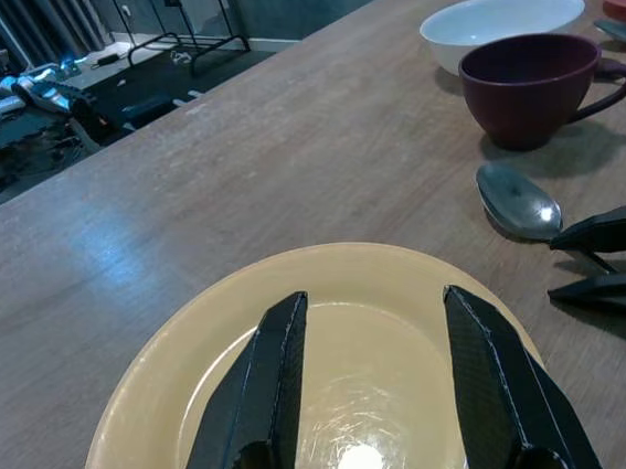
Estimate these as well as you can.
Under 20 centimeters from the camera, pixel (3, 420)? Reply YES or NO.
NO.
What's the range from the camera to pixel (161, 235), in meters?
The depth is 0.373 meters.
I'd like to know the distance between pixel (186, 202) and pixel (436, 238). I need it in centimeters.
Best guess: 22.9 centimeters.
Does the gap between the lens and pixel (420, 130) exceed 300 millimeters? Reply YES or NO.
YES.
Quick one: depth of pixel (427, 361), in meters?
Approximately 0.210 meters.
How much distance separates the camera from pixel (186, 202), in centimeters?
Looks like 40.5 centimeters.
